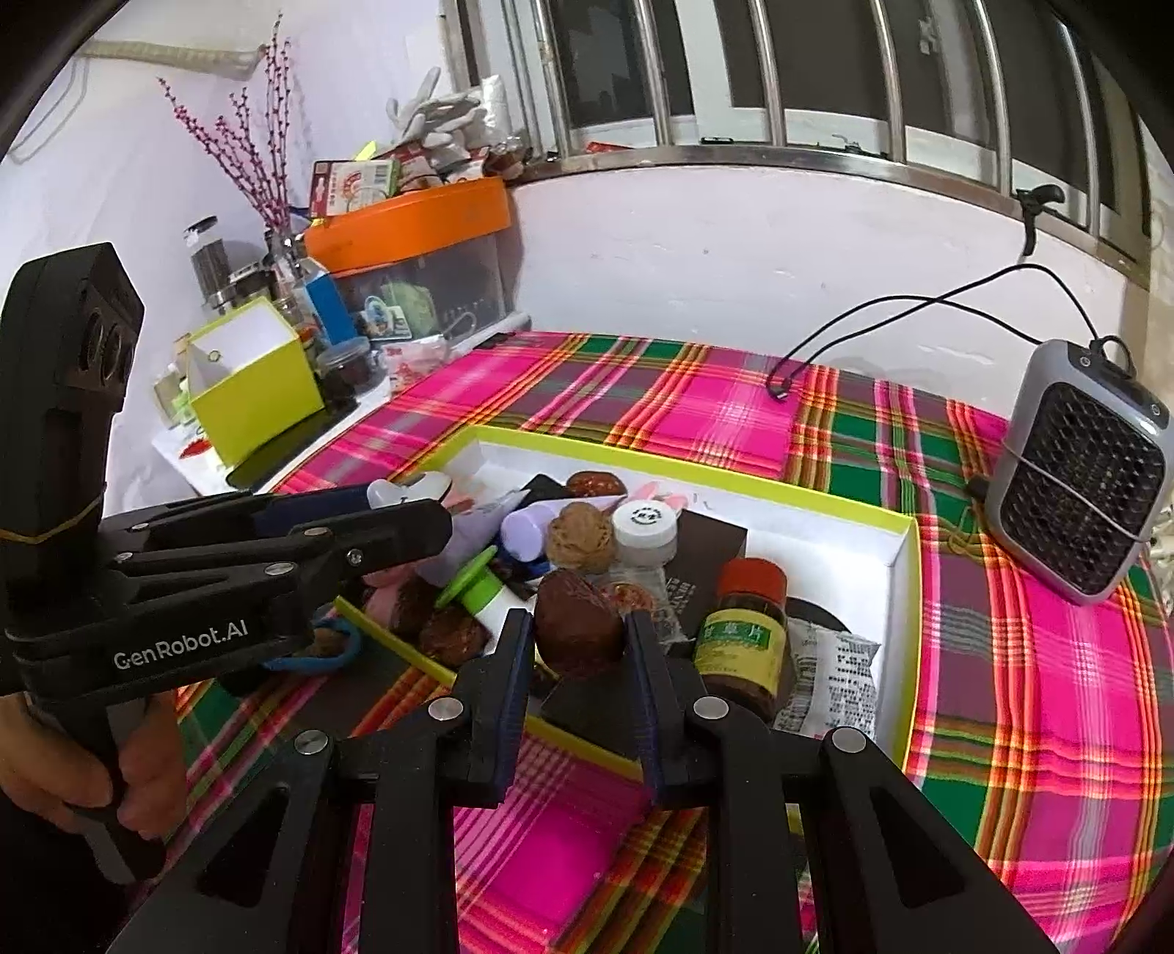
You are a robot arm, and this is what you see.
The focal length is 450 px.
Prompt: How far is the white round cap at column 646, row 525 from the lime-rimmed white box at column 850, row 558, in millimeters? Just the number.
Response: 118

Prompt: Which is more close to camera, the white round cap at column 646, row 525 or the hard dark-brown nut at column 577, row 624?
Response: hard dark-brown nut

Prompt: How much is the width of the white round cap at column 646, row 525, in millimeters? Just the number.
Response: 26

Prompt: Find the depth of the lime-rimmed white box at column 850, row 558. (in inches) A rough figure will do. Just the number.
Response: 8

